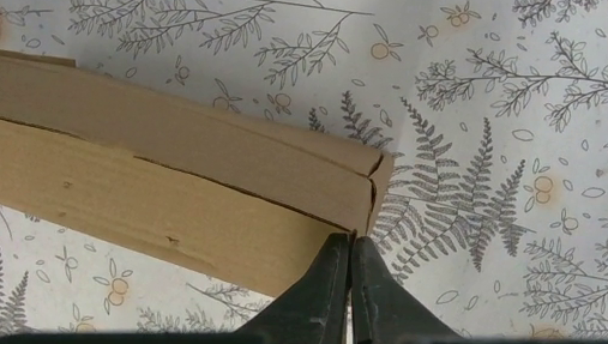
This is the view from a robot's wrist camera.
The camera is separated from the spot at (x=64, y=100) by 7.2 inches.
When the spot at (x=100, y=64) and the spot at (x=578, y=218) are compared by distance to the camera, the closer is the spot at (x=578, y=218).
The segment joining the spot at (x=511, y=148) and the spot at (x=487, y=282) has a length of 2.8 inches.
